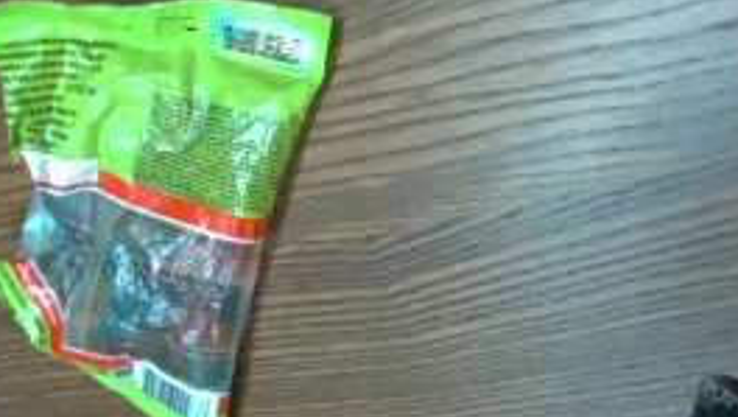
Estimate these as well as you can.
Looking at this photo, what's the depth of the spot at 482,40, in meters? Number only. 0.324
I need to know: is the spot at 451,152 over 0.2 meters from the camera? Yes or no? Yes
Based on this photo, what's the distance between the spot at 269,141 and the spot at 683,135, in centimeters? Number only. 14.4
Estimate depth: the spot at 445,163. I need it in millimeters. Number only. 336
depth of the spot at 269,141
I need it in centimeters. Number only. 34.3
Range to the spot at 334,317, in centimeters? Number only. 36.3
